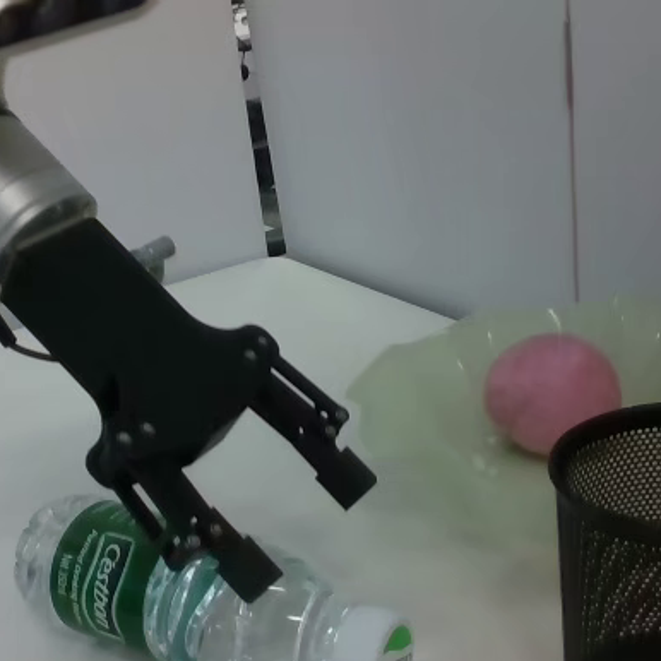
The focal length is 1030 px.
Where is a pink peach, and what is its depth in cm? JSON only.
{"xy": [552, 393], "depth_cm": 51.7}
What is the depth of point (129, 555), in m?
0.422
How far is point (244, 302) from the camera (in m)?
0.875
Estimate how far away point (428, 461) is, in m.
0.487
